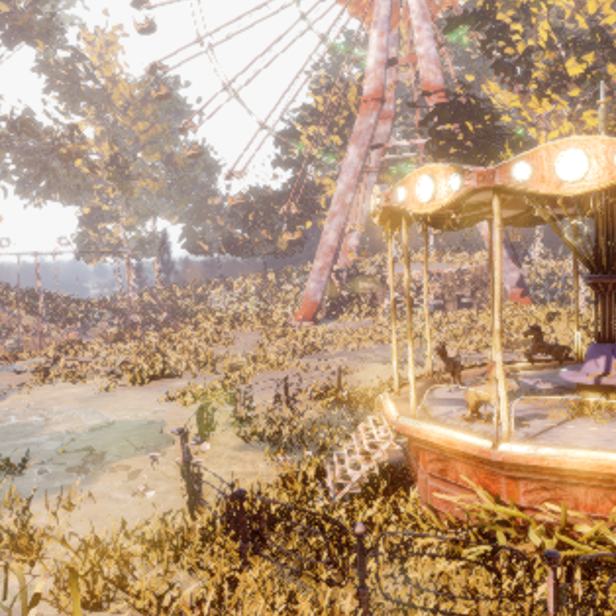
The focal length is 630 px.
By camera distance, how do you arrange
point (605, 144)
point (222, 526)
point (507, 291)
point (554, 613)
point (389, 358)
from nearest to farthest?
point (554, 613) → point (605, 144) → point (222, 526) → point (389, 358) → point (507, 291)

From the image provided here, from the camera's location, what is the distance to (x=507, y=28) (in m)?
33.2

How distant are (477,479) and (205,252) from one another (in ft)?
236

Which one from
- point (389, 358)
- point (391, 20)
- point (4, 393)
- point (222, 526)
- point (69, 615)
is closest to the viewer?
point (69, 615)

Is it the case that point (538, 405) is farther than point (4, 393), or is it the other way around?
point (4, 393)

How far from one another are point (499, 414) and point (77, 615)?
613 cm

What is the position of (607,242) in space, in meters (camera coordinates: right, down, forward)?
(5.09, -1.11, 10.68)

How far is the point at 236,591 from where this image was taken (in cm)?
801

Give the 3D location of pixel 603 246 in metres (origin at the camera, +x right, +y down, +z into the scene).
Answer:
(4.84, -1.01, 10.29)

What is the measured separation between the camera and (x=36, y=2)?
169 ft

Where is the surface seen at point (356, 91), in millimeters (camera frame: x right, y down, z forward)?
(4381, -19627, 57162)

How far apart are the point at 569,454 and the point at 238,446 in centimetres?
804

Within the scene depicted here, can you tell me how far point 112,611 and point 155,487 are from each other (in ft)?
13.0

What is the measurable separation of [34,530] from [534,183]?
8.50 metres

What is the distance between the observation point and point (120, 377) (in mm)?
22644

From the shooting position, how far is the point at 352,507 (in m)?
10.2

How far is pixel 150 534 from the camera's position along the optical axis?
374 inches

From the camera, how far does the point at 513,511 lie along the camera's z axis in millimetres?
7904

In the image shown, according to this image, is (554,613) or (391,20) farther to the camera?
(391,20)

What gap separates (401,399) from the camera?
11.6 meters

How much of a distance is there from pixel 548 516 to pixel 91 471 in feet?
29.5

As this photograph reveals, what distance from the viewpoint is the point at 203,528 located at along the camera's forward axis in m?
8.81

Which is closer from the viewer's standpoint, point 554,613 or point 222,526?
point 554,613
